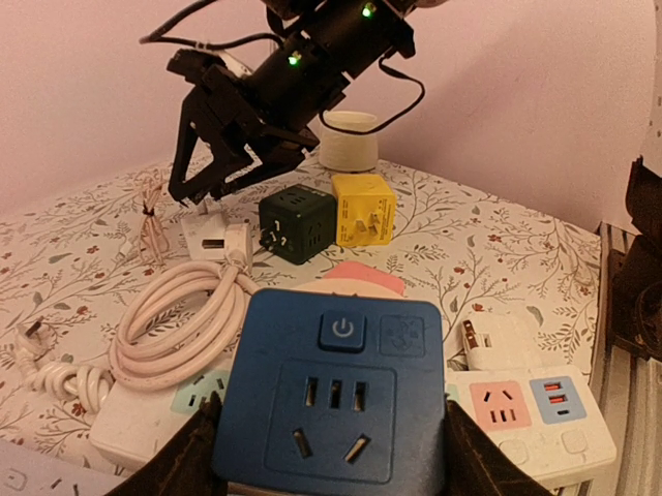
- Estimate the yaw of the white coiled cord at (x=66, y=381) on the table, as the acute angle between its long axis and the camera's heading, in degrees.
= 74
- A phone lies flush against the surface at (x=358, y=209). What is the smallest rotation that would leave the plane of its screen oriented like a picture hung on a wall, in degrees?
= 1
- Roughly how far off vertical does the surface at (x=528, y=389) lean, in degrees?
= 89
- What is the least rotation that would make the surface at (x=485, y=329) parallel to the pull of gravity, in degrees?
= 89
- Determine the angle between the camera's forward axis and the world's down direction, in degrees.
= 58
